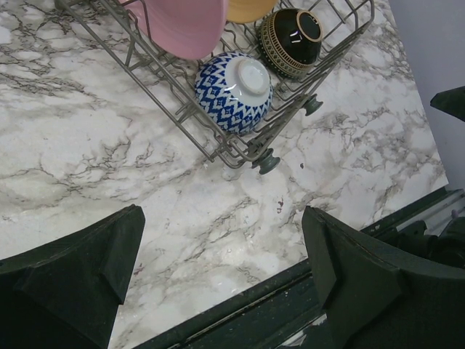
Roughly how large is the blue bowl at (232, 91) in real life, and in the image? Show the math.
Physical size ≈ 10.5 cm
Edge pixels: (207, 61), (263, 118)
Size in the image = √((263 − 207)² + (118 − 61)²) = 80 px
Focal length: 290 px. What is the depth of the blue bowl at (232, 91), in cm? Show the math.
Depth = focal length × physical size / size in the image = 290 × 10.5 / 80 = 38.1 cm
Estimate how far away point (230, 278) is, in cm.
37.4
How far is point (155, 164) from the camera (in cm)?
35.2
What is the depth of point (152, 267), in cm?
32.9
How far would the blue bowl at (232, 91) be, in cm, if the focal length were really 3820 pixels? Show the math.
Depth = focal length × physical size / size in the image = 3820 × 10.5 / 80 = 501.4 cm
